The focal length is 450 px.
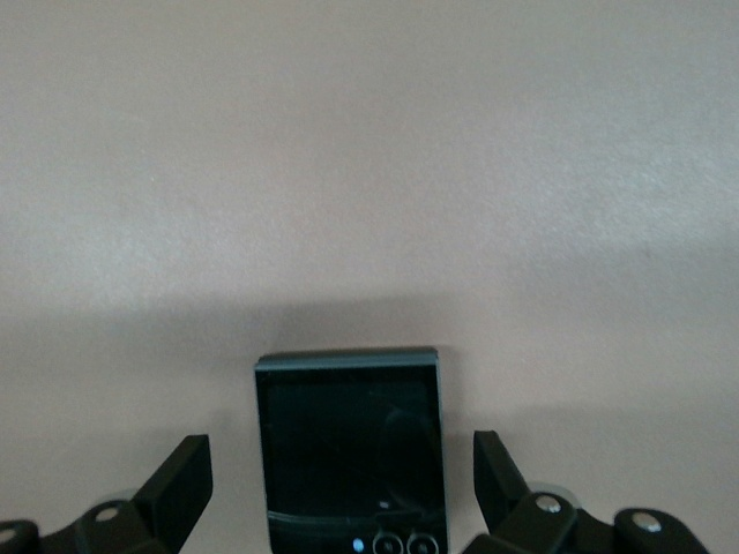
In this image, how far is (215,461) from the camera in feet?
0.634

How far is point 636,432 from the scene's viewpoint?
0.557 ft

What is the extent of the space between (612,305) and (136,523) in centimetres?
16.7

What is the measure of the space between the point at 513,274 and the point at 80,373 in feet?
0.637

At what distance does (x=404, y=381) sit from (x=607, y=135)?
120 millimetres

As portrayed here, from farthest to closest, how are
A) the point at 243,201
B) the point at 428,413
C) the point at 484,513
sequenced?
the point at 243,201, the point at 428,413, the point at 484,513

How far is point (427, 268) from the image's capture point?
0.179 metres

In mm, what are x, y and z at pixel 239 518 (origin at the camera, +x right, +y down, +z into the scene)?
(-58, 105, 193)

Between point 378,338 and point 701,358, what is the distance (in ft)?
0.402

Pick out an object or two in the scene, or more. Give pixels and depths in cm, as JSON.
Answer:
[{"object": "black glossy phone", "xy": [350, 444], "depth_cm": 16.9}]

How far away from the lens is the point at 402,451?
0.166 metres

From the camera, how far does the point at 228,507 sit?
7.62 inches

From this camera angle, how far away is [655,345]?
16.8cm

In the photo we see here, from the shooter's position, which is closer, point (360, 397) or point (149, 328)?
point (360, 397)

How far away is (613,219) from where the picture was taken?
0.169 meters

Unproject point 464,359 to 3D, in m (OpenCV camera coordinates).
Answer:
(0.037, 0.032, 0.178)

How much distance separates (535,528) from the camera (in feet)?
0.316
